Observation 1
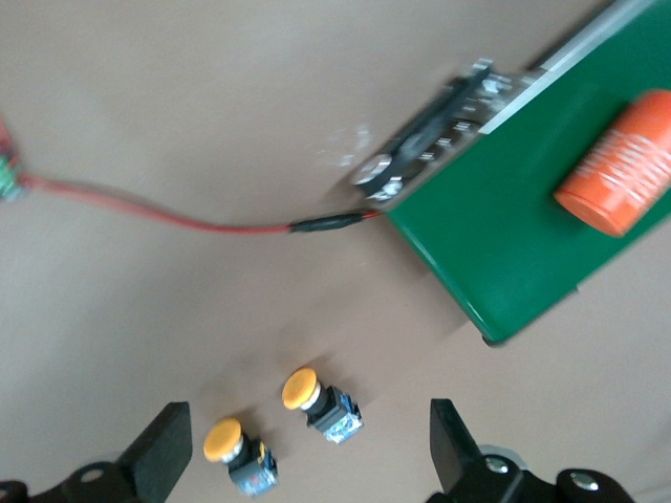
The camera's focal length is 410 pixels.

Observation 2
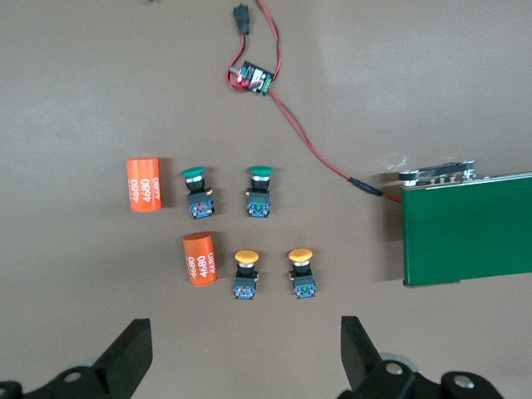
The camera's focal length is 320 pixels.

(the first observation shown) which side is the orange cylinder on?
Right
